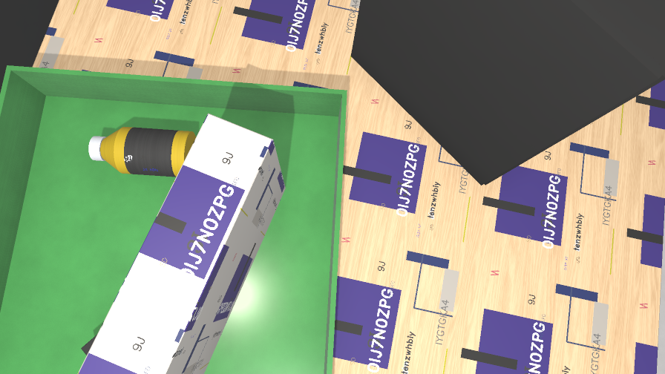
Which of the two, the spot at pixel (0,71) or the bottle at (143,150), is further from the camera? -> The spot at pixel (0,71).
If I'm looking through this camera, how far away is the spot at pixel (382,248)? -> 57.7 centimeters.
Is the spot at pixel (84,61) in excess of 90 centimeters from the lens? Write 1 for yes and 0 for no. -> 0
